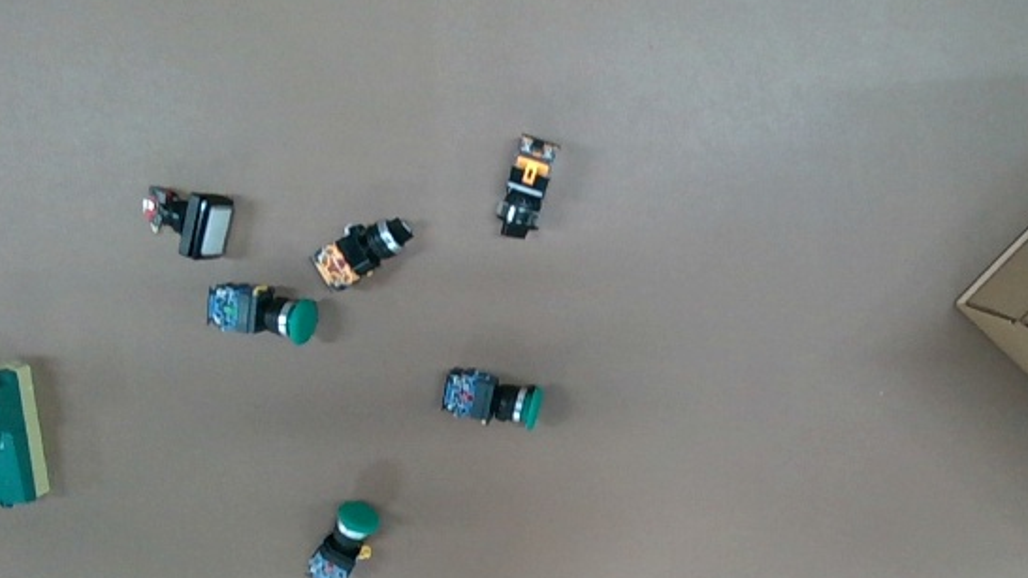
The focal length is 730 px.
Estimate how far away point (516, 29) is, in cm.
53.9
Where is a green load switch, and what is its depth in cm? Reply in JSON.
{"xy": [14, 458], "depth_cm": 61.4}
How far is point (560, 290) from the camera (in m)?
0.595
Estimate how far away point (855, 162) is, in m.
0.561
